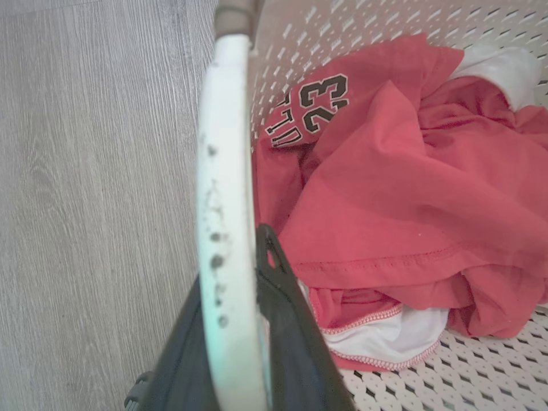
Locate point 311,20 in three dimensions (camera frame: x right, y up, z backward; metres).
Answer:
(0.018, 0.090, -0.132)

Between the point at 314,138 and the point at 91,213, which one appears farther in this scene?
the point at 91,213

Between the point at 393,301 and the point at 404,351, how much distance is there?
36 mm

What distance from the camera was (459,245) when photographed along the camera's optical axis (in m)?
0.17

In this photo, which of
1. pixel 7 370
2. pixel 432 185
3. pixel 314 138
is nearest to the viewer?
pixel 432 185

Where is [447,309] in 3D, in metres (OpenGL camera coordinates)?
(0.121, -0.072, -0.202)

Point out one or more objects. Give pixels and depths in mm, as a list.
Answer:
- red jersey [404, 188]: 146 mm

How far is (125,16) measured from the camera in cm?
36.1

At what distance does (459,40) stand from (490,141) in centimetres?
6.9

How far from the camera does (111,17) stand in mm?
359

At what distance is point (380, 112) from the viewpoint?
13.9 centimetres

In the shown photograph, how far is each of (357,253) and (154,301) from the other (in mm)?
295

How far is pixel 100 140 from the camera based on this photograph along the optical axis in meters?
0.35

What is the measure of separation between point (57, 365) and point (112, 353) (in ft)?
0.24

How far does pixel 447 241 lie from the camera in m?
0.17

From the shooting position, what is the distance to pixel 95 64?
1.159 ft

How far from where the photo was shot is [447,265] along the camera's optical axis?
16.7 cm

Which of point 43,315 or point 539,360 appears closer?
point 539,360
